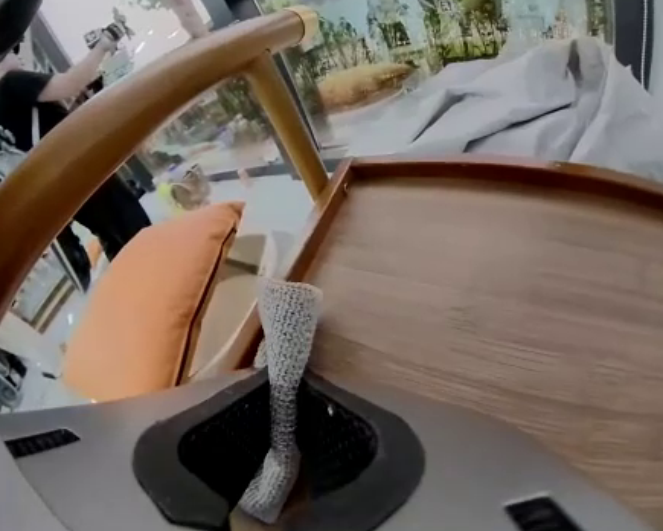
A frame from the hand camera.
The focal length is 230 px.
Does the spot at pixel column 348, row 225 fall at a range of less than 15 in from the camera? yes
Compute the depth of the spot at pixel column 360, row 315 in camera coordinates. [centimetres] around 12.2 cm
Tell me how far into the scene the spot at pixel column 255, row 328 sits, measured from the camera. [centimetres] around 12.1 cm
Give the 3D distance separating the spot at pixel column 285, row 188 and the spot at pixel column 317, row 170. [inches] around 26.3 in
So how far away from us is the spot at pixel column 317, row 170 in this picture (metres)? around 0.165 m
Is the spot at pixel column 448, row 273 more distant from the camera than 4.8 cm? yes
